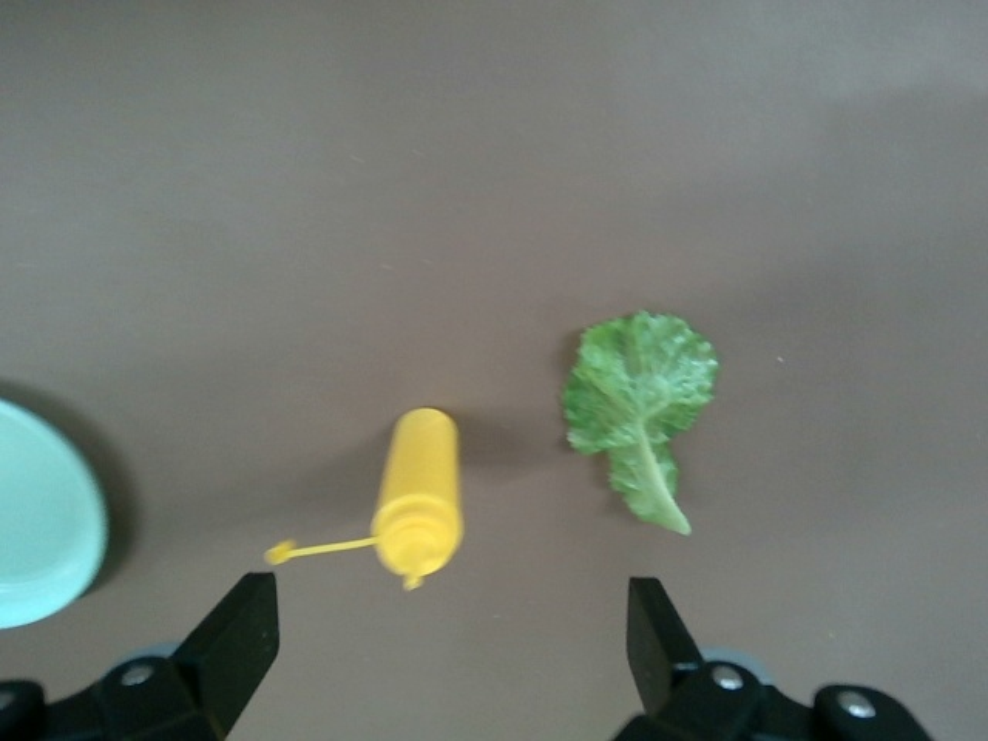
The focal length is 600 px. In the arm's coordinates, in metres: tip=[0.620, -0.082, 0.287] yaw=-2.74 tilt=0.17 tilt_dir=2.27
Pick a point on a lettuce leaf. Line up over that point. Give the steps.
Lettuce leaf: at (642, 377)
Spot straight below the gripper: (459, 348)
Offset right in the picture ≈ 0.133 m
Offset up in the picture ≈ -0.020 m
Picture right, in the arm's axes = (cos(yaw), sin(yaw)) = (cos(-2.74), sin(-2.74)) = (-0.920, -0.391)
Picture up, in the arm's axes = (-sin(yaw), cos(yaw)) = (0.391, -0.920)
Move = offset right × picture right + offset up × picture up = 0.133 × (-0.920, -0.391) + (-0.020) × (0.391, -0.920) = (-0.130, -0.034) m
Target = tip + move = (0.620, -0.082) + (-0.130, -0.034) = (0.490, -0.116) m
Distance to move = √((-0.130)² + (-0.034)²) = 0.134 m
Lined up before the move (within 0.02 m)? 0.134 ≥ 0.02, so no
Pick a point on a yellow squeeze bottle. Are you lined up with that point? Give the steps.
Yellow squeeze bottle: at (417, 525)
Spot straight below the gripper: (459, 348)
Offset right in the picture ≈ -0.024 m
Offset up in the picture ≈ -0.061 m
Picture right, in the arm's axes = (cos(yaw), sin(yaw)) = (cos(-2.74), sin(-2.74)) = (-0.920, -0.391)
Picture up, in the arm's axes = (-sin(yaw), cos(yaw)) = (0.391, -0.920)
Move = offset right × picture right + offset up × picture up = -0.024 × (-0.920, -0.391) + (-0.061) × (0.391, -0.920) = (-0.002, 0.066) m
Target = tip + move = (0.620, -0.082) + (-0.002, 0.066) = (0.618, -0.016) m
Distance to move = √((-0.002)² + 0.066²) = 0.066 m
Lined up (within 0.02 m)? 0.066 ≥ 0.02, so no
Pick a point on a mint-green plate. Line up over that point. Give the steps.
Mint-green plate: at (53, 510)
Spot straight below the gripper: (459, 348)
Offset right in the picture ≈ -0.314 m
Offset up in the picture ≈ -0.119 m
Picture right, in the arm's axes = (cos(yaw), sin(yaw)) = (cos(-2.74), sin(-2.74)) = (-0.920, -0.391)
Picture up, in the arm's axes = (-sin(yaw), cos(yaw)) = (0.391, -0.920)
Move = offset right × picture right + offset up × picture up = -0.314 × (-0.920, -0.391) + (-0.119) × (0.391, -0.920) = (0.242, 0.232) m
Target = tip + move = (0.620, -0.082) + (0.242, 0.232) = (0.862, 0.150) m
Distance to move = √(0.242² + 0.232²) = 0.335 m
Lined up before the move (within 0.02 m)? 0.335 ≥ 0.02, so no
